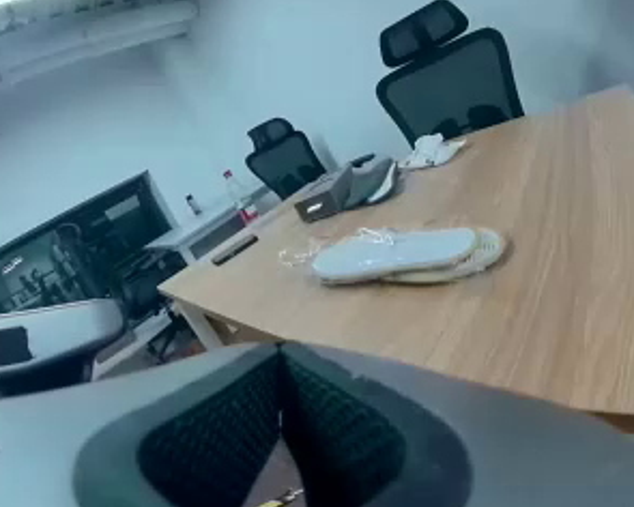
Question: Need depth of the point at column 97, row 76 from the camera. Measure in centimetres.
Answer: 229.9 centimetres

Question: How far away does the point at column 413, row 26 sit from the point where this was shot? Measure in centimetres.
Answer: 108.0 centimetres

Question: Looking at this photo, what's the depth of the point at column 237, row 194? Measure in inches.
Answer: 44.6 inches

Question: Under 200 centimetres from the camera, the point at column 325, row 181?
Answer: yes

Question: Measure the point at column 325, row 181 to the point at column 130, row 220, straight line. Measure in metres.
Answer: 2.523 metres

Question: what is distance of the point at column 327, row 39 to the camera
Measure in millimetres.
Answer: 1744 millimetres

